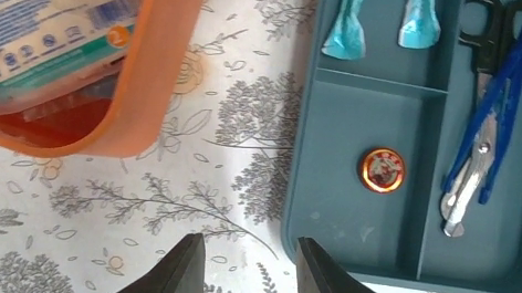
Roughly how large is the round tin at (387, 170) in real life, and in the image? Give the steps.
Physical size ≈ 2.6 cm
Endpoints: (359, 170), (405, 170)
Apparent size = 405 − 359 = 46 px
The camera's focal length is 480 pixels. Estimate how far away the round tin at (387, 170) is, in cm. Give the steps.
Distance from the camera = focal length × physical size ÷ apparent size = 480 × 2.6 ÷ 46 = 27.1 cm
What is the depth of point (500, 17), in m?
0.278
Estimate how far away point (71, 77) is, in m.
0.218
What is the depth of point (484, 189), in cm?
28.2
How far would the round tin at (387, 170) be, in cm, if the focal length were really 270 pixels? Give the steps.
Distance from the camera = focal length × physical size ÷ apparent size = 270 × 2.6 ÷ 46 = 15.3 cm
